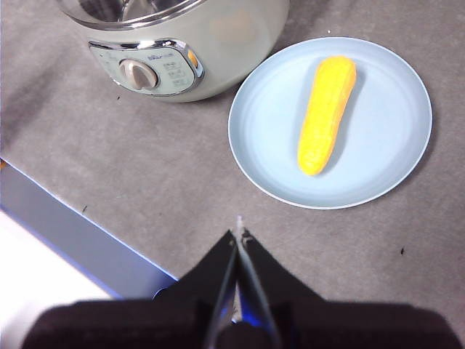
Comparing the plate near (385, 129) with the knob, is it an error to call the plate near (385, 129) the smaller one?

yes

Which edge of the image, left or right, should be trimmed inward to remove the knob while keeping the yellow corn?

left

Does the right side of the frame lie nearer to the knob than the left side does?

no

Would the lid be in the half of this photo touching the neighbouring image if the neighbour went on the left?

yes

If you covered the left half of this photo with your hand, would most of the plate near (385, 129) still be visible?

yes

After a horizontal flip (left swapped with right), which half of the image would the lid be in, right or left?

right

